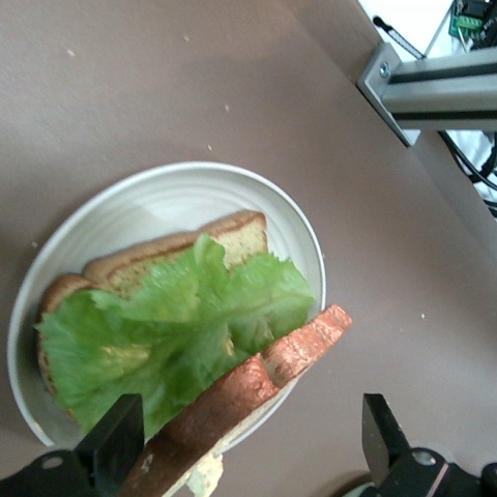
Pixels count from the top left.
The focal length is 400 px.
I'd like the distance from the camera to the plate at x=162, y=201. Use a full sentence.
The camera sees the plate at x=162, y=201 at a depth of 230 mm.
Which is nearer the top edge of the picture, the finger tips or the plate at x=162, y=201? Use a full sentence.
The plate at x=162, y=201 is closer to the top edge than the finger tips.
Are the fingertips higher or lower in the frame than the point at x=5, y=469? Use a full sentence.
The fingertips are higher in the frame.
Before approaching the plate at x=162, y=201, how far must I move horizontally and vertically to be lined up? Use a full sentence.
For the TCP to aim directly at the plate at x=162, y=201, the required in-plane correction is 57 mm to the left and 86 mm up.
